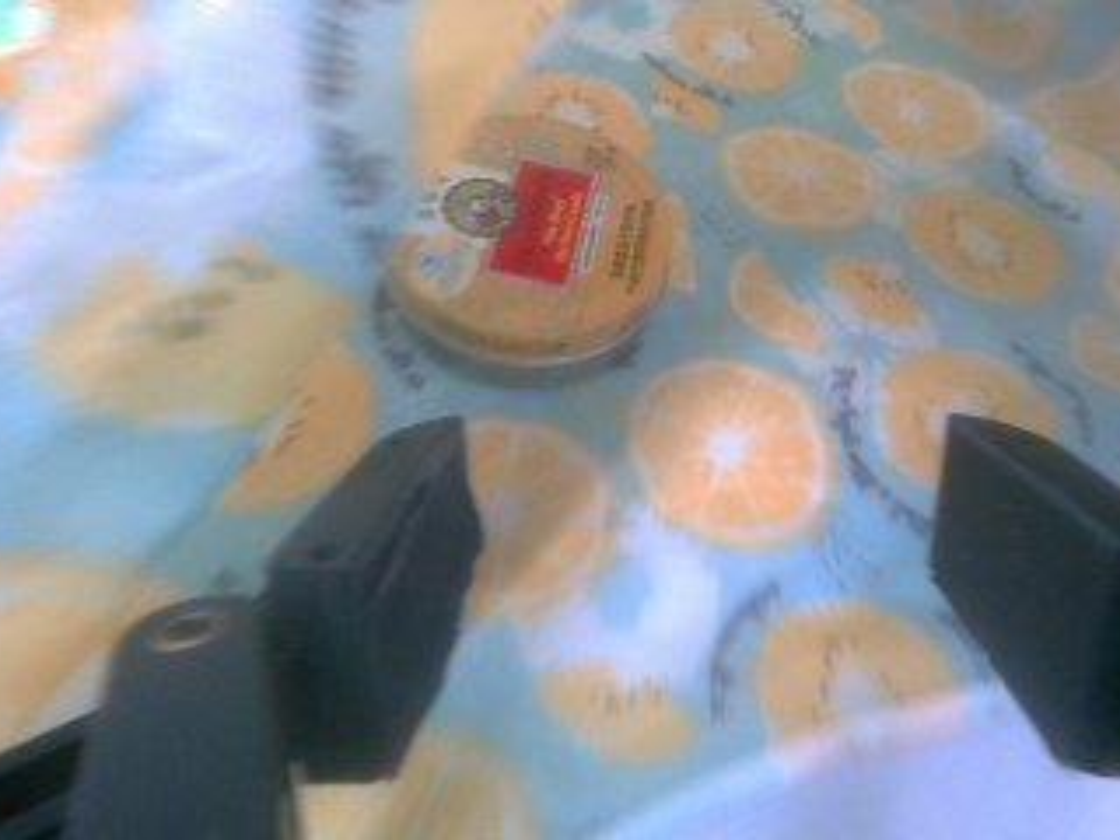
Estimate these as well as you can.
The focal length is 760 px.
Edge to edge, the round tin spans 0.063 m.
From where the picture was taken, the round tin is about 0.183 m away.
